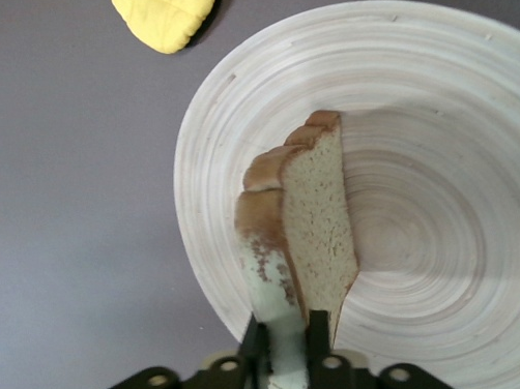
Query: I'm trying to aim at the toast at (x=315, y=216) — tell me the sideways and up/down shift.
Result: right: 1.1 cm, up: 4.5 cm
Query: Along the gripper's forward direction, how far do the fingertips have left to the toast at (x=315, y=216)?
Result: around 1.4 cm
